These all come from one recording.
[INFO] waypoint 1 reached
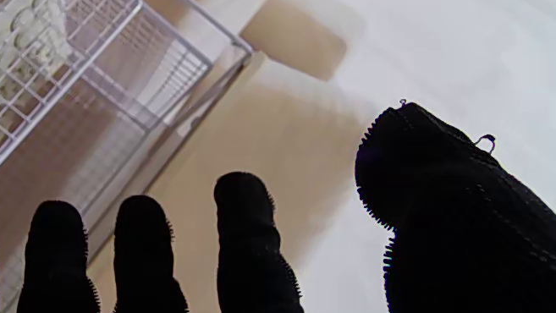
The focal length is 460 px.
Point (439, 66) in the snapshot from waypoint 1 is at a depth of 65.4 centimeters.
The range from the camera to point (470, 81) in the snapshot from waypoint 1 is 66.4 centimeters.
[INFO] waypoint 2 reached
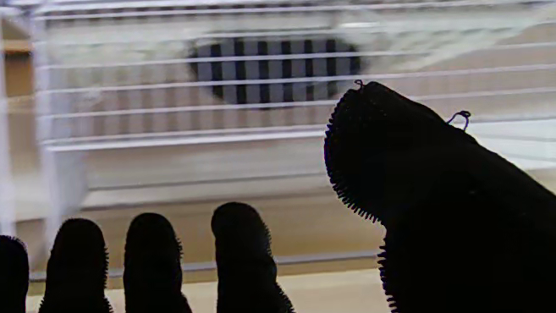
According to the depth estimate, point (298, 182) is 51.7 centimeters from the camera.
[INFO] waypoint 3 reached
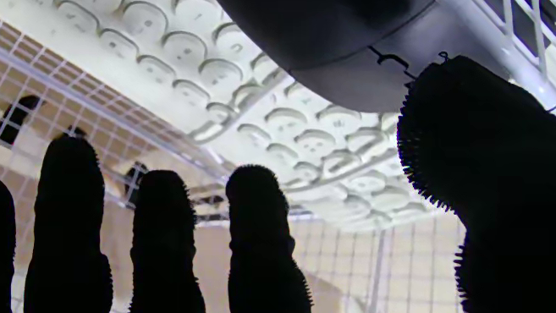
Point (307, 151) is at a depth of 22.4 centimeters.
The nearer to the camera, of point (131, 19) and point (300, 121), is point (131, 19).
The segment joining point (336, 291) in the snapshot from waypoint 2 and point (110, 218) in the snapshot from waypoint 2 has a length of 24.8 centimeters.
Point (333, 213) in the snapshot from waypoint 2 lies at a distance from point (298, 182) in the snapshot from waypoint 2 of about 5.3 centimeters.
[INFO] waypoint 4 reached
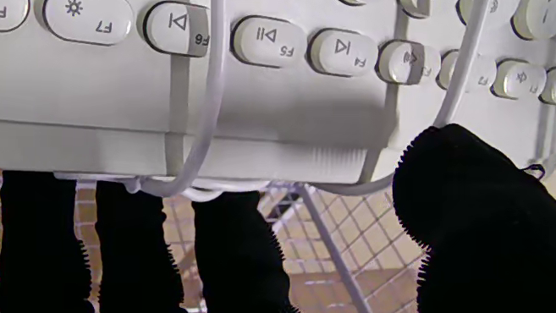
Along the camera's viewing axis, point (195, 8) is 8.6 centimeters out.
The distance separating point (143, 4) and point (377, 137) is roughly 6.3 centimeters.
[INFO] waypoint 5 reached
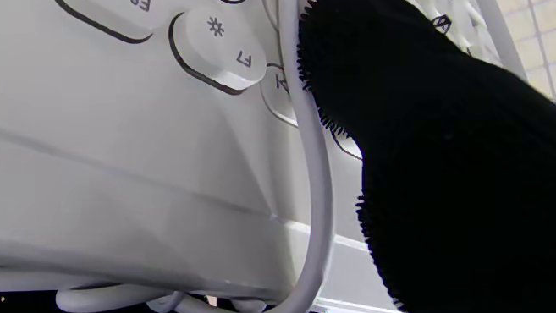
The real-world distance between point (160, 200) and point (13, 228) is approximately 2.5 centimeters.
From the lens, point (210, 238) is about 8.4 centimeters away.
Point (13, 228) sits 5.8 centimeters from the camera.
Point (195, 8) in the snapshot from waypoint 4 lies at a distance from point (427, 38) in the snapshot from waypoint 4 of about 5.6 centimeters.
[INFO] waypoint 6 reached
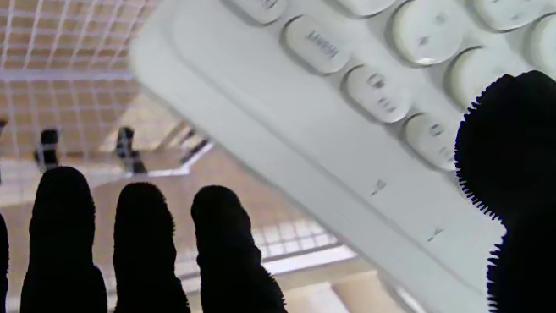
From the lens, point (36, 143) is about 38.9 centimeters away.
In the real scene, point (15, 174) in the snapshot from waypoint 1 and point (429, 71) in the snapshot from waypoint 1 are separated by 52.6 centimeters, point to point.
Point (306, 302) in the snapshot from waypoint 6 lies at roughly 53.5 centimeters from the camera.
